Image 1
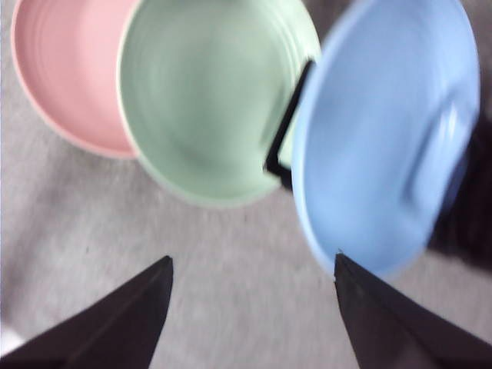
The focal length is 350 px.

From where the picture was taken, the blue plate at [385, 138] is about 10.4 inches away.
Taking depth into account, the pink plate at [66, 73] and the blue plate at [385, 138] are 12.1 inches apart.
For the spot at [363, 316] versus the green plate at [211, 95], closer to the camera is the spot at [363, 316].
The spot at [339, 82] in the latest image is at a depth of 8.1 inches.
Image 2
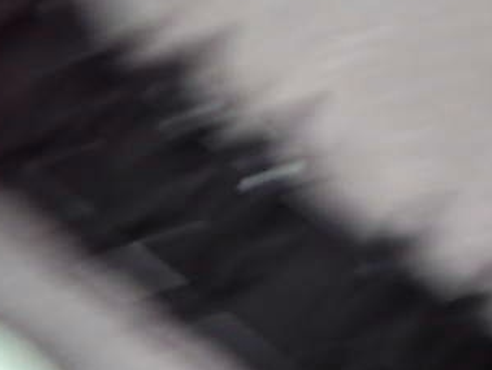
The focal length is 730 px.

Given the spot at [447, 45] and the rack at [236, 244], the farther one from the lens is the spot at [447, 45].
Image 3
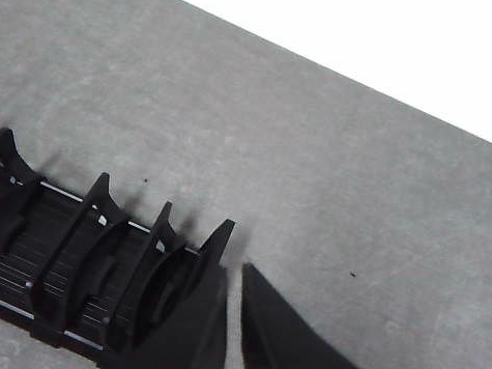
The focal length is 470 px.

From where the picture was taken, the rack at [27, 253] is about 14.8 inches away.
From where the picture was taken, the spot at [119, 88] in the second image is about 16.2 inches away.
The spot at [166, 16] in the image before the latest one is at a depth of 19.2 inches.
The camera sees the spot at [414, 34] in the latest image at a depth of 22.7 inches.
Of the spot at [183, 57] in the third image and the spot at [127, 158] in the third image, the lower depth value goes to the spot at [127, 158] in the third image.
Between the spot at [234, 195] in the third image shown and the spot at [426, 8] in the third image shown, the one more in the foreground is the spot at [234, 195] in the third image shown.
